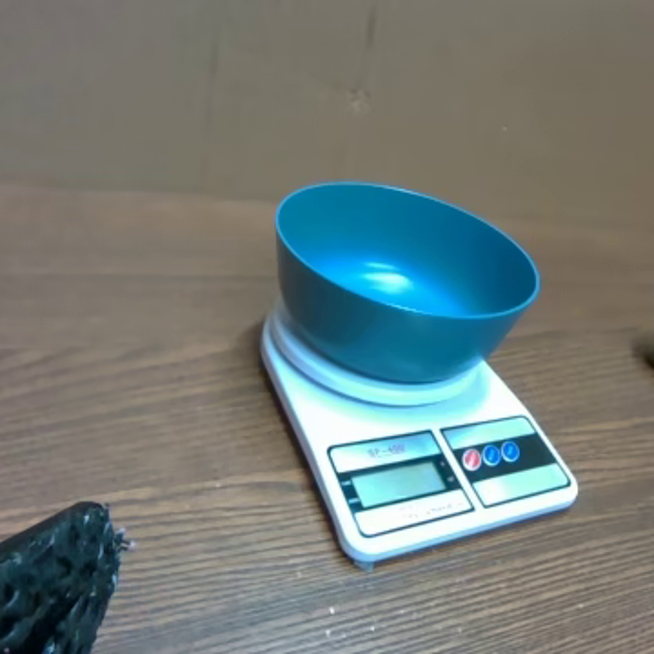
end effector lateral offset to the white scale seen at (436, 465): right 0.018 m
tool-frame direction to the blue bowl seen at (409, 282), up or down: down
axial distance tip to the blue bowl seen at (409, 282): 0.346 m
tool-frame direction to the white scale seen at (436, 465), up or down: down
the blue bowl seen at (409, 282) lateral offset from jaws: right 0.003 m
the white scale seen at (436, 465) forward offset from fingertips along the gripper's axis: 0.191 m
